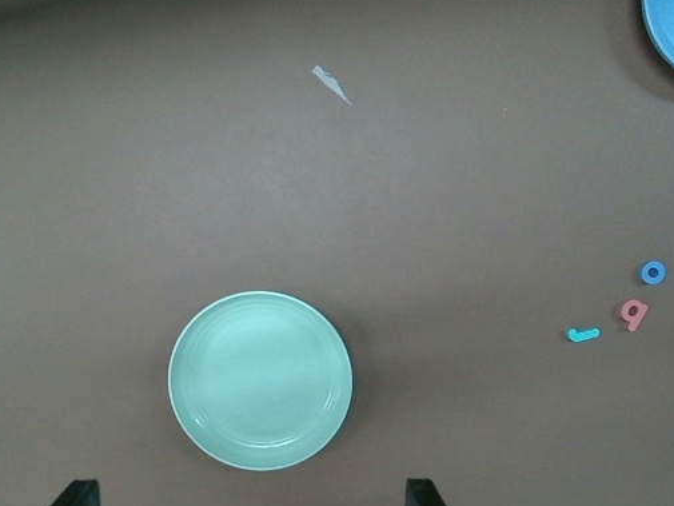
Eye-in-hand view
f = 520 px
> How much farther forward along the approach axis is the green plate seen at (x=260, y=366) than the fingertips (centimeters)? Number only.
40.7
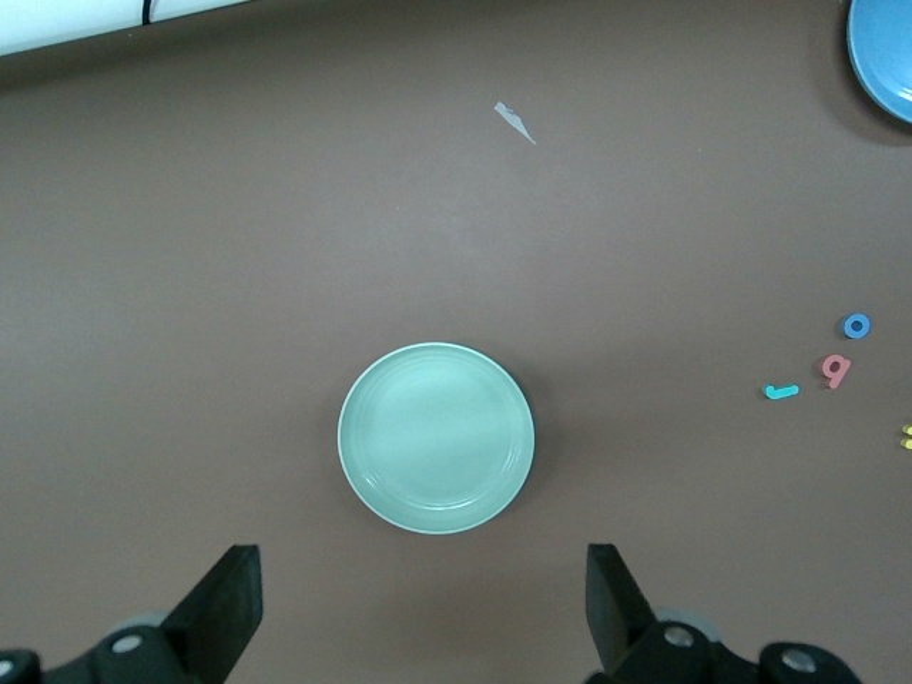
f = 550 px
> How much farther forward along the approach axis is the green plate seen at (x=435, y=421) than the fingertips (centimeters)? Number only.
40.6
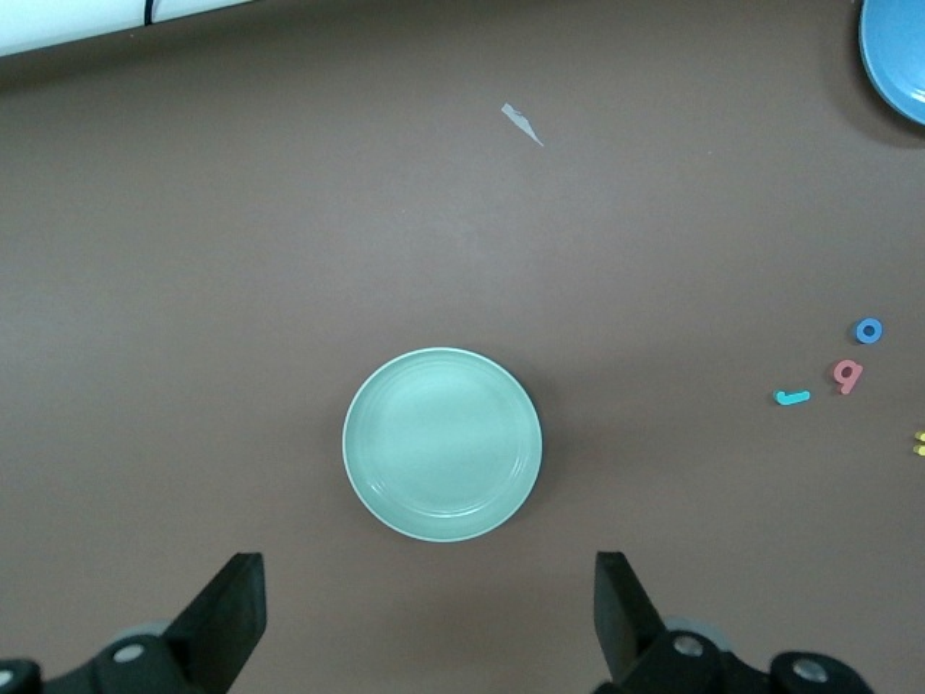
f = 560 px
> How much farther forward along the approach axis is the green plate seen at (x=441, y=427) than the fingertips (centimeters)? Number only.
40.6
